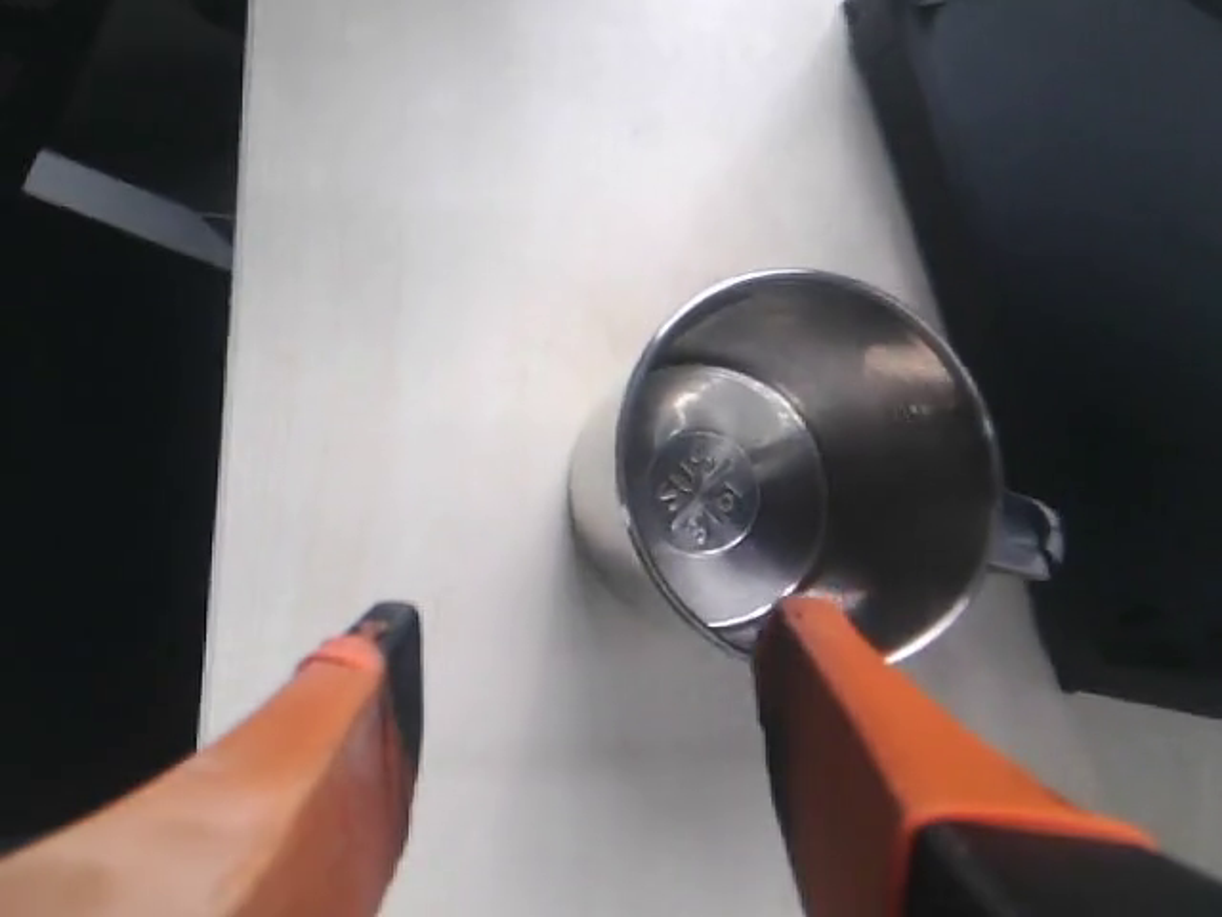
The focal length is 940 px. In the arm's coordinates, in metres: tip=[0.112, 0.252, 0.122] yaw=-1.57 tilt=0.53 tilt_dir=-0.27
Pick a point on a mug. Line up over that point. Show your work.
Mug: at (802, 461)
Going straight down, the gripper lands at: (517, 614)
Offset right in the picture ≈ 0.076 m
Offset up in the picture ≈ 0.043 m
Picture right, in the arm's axes = (cos(yaw), sin(yaw)) = (cos(-1.57), sin(-1.57)) = (0.001, -1.000)
Picture up, in the arm's axes = (-sin(yaw), cos(yaw)) = (1.000, 0.001)
Move = offset right * picture right + offset up * picture up = 0.076 * (0.001, -1.000) + 0.043 * (1.000, 0.001) = (0.043, -0.076) m
Target = tip + move = (0.112, 0.252) + (0.043, -0.076) = (0.155, 0.176) m
Length of the move = sqrt(0.043^2 + (-0.076)^2) = 0.087 m
Lined up before the move (within 0.02 m)? 0.087 >= 0.02, so no
